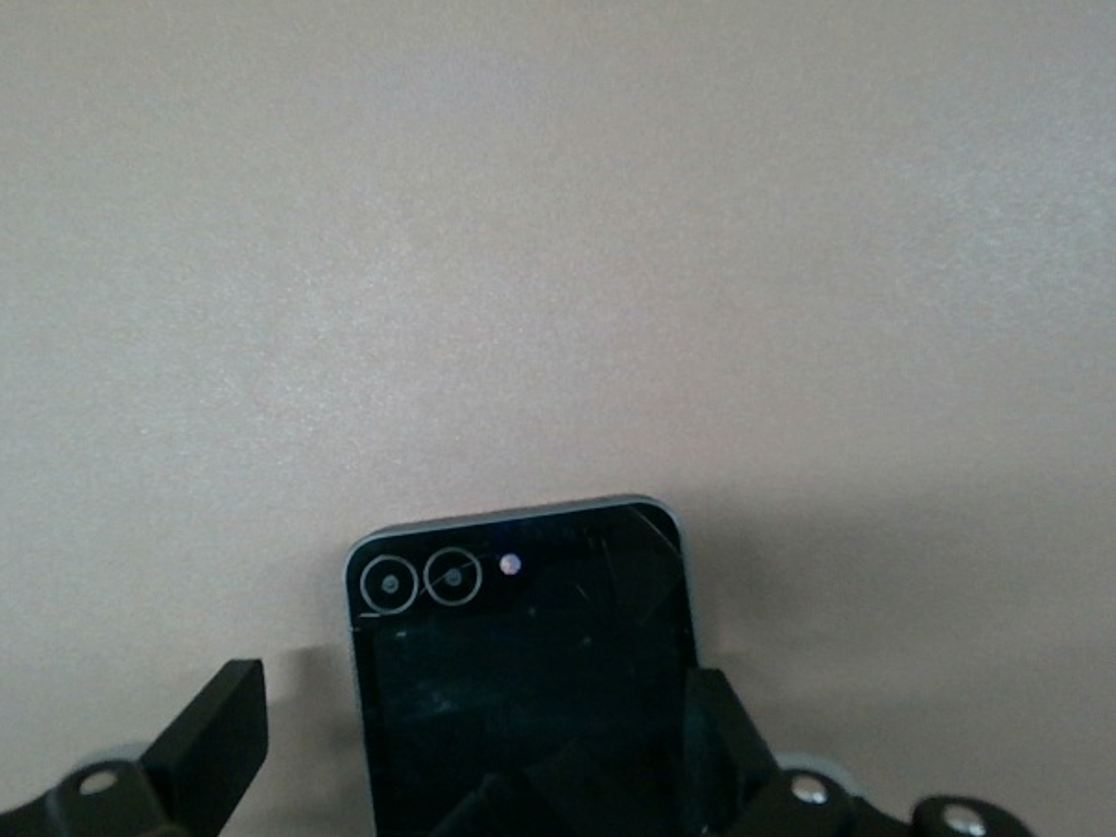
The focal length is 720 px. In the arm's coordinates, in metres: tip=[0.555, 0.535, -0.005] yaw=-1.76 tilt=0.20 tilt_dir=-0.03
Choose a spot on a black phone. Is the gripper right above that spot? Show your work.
Black phone: at (521, 640)
Going straight down, the gripper lands at: (482, 682)
Error right in the image: about 0.010 m
Error up in the image: about 0.011 m
Image right, in the arm's axes = (cos(yaw), sin(yaw)) = (cos(-1.76), sin(-1.76)) = (-0.188, -0.982)
Image up, in the arm's axes = (-sin(yaw), cos(yaw)) = (0.982, -0.188)
Move = error right * image right + error up * image up = 0.010 * (-0.188, -0.982) + 0.011 * (0.982, -0.188) = (0.009, -0.012) m
Goal = tip + move = (0.555, 0.535) + (0.009, -0.012) = (0.564, 0.523) m
Length of the move = sqrt(0.009^2 + (-0.012)^2) = 0.015 m
Lined up (within 0.02 m)? 0.015 < 0.02, so yes
